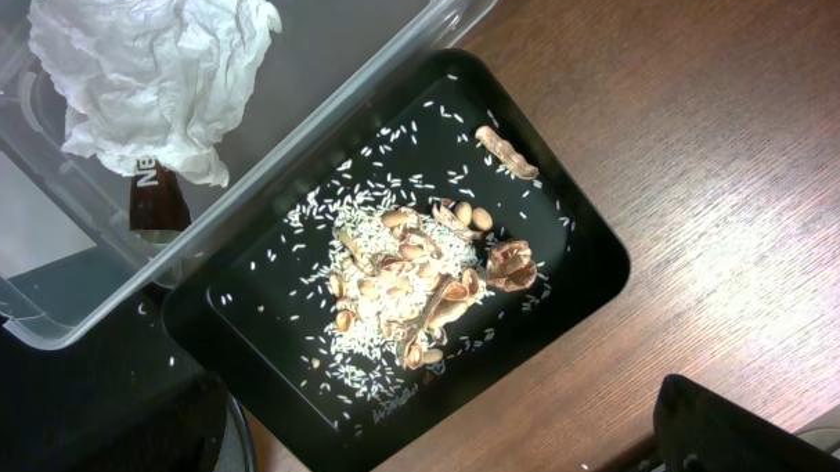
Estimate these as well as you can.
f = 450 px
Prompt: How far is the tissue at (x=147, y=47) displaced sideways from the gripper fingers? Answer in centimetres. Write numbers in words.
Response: left: sixteen centimetres

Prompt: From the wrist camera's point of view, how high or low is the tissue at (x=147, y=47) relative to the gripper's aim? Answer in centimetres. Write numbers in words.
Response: up: six centimetres

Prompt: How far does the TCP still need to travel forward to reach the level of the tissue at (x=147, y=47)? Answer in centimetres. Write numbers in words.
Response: nineteen centimetres

